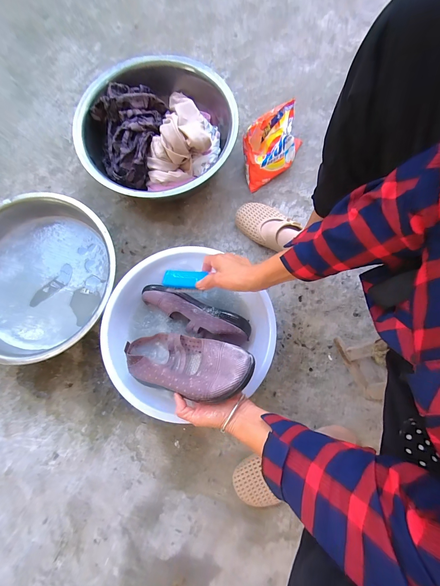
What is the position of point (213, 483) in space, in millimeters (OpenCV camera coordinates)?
(-14, 401, 551)

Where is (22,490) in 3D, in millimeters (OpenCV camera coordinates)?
(-407, 407, 541)

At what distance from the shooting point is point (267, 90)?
0.823m

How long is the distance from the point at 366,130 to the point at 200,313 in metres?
0.399

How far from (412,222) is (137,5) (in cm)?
137.4

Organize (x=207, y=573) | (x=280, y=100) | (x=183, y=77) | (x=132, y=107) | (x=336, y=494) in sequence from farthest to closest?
1. (x=280, y=100)
2. (x=183, y=77)
3. (x=132, y=107)
4. (x=207, y=573)
5. (x=336, y=494)

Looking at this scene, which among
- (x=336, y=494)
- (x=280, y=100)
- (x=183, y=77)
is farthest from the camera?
(x=280, y=100)

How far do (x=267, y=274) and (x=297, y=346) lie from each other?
28.7 centimetres

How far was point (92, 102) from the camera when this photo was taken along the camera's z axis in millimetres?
665

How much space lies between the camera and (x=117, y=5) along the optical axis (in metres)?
0.990

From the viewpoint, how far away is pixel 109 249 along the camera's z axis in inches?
22.73

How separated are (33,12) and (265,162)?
3.658ft

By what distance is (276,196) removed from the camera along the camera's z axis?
28.12 inches

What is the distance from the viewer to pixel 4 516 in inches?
20.66

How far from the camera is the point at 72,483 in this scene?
0.546 metres

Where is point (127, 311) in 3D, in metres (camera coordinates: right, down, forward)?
(-0.207, 0.042, 0.588)

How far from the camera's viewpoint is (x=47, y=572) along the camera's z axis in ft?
1.638

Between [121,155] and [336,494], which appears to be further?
[121,155]

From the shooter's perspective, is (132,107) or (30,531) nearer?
(30,531)

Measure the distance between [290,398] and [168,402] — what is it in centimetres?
27.1

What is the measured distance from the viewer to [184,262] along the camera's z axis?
58.6cm

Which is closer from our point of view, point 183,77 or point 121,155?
point 121,155

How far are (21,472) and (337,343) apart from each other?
0.732 metres
